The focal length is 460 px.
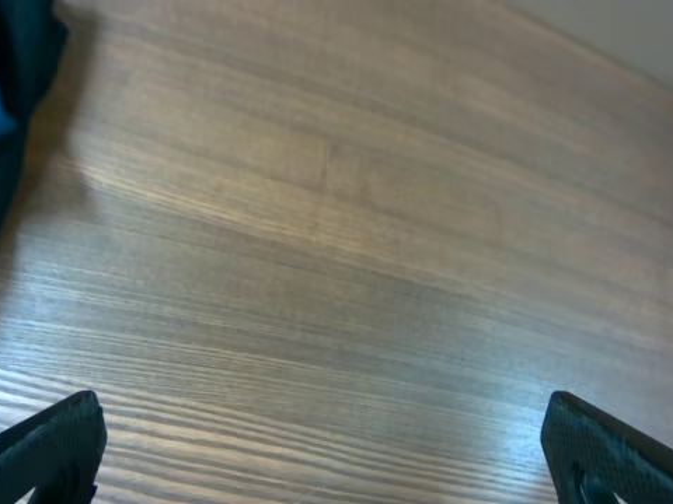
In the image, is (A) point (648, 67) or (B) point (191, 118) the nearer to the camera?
(B) point (191, 118)

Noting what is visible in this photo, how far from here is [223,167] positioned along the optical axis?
0.337 metres

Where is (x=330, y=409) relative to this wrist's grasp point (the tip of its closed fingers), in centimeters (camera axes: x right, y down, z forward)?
(-0.1, 7.1, 20.7)

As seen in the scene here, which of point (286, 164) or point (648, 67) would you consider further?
point (648, 67)

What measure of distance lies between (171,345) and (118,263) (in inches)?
2.45

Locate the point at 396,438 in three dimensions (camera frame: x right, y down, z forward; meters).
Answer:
(0.041, 0.128, 0.311)

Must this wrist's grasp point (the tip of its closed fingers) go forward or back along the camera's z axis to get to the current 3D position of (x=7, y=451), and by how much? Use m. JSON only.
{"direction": "back", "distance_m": 0.028}

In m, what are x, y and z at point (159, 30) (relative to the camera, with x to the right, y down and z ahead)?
(-0.142, -0.178, 0.360)

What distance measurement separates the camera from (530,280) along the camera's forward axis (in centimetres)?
40.6

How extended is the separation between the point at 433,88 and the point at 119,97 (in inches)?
11.27

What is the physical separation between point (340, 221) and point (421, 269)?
0.076 metres

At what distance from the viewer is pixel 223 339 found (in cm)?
29.3

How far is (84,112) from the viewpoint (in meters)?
0.313

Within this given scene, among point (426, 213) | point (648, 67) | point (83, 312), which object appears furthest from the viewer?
point (648, 67)

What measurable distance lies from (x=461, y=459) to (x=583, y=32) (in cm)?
53.2

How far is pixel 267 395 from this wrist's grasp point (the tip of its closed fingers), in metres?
0.208

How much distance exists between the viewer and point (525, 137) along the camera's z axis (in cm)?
47.3

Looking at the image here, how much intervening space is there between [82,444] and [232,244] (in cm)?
23.8

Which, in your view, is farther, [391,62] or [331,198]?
[391,62]

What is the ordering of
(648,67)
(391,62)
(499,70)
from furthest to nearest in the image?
(648,67) > (499,70) > (391,62)

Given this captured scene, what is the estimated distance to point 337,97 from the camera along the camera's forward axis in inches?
15.82

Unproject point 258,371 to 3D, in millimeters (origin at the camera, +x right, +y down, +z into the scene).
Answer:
(-51, 78, 294)

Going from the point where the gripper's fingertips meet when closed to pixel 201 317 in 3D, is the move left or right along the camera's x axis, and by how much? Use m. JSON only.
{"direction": "left", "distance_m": 0.085}

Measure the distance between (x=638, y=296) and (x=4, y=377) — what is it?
0.522m

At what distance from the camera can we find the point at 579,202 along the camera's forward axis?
468 mm

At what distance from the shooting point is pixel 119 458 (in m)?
0.250

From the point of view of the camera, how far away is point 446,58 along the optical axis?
18.61 inches
